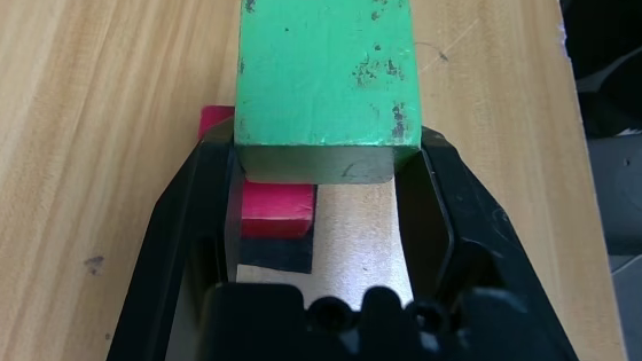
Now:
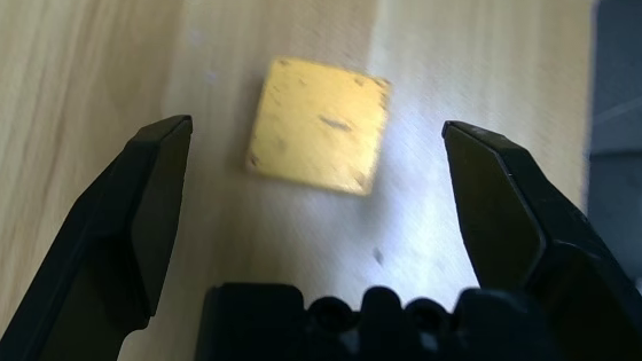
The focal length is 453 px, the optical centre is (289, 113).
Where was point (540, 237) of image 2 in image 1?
on the gripper
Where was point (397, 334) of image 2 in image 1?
on the gripper
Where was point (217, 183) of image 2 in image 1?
out of view
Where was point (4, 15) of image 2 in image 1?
out of view
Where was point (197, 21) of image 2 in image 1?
out of view
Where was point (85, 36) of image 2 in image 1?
out of view
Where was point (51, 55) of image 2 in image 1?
out of view
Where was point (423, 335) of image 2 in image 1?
on the gripper
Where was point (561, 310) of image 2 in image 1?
on the gripper
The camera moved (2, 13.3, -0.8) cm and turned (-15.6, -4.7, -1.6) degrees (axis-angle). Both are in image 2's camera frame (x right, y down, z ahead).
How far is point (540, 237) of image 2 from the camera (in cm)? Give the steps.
In image 1: it moves with the camera, so can't triangulate
Depth by eye ~ 7.7 cm
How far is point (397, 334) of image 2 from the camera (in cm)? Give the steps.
In image 1: it moves with the camera, so can't triangulate
Depth by eye ~ 5.9 cm
